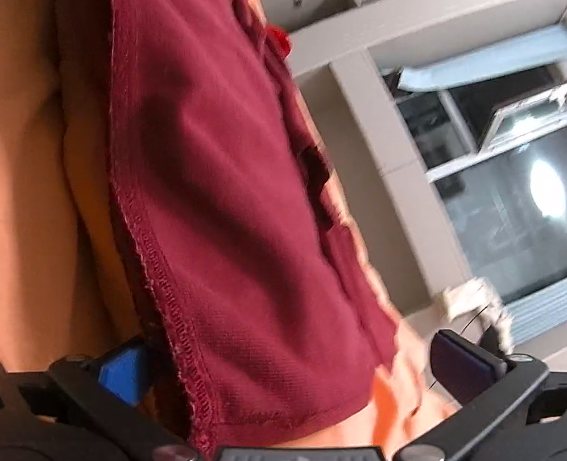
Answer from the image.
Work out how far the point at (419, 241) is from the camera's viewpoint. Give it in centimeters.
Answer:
approx. 193.2 cm
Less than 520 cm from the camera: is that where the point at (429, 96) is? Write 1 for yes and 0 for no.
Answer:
1
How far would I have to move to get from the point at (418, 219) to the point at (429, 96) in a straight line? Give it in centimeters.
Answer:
approx. 119.0 cm
